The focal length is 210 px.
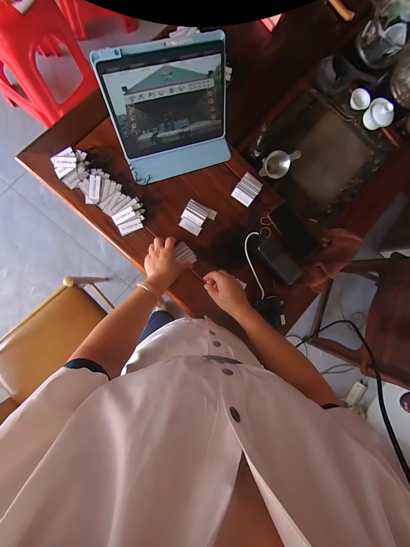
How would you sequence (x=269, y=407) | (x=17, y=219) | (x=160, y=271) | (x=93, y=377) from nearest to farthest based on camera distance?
(x=269, y=407) → (x=93, y=377) → (x=160, y=271) → (x=17, y=219)

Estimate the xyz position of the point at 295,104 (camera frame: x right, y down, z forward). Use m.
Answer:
(0.289, -0.541, 0.682)

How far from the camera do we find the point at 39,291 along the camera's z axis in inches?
48.39

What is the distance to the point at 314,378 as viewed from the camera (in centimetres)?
36.3

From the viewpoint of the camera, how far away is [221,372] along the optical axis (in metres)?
0.240

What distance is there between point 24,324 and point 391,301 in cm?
153.7

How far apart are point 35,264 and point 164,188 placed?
1099 millimetres

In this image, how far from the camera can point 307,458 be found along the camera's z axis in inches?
7.11

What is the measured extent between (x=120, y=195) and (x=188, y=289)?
0.293 m

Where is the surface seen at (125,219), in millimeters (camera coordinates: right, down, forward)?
(-200, -135, 532)

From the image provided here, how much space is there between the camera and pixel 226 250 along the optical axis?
57.5cm

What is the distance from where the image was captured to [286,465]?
6.82 inches

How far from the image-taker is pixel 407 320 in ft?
3.475

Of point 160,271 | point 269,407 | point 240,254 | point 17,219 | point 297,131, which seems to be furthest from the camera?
point 17,219

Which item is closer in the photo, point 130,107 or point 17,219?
point 130,107

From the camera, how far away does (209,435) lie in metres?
0.179

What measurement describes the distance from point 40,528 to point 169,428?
0.089 meters

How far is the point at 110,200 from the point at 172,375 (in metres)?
0.463

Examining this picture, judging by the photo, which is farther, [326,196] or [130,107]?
[326,196]

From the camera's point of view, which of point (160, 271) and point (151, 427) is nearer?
point (151, 427)

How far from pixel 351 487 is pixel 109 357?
0.318 meters

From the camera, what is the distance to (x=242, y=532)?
134 mm

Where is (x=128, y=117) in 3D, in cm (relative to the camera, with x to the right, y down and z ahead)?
(-17.3, -35.0, 47.9)
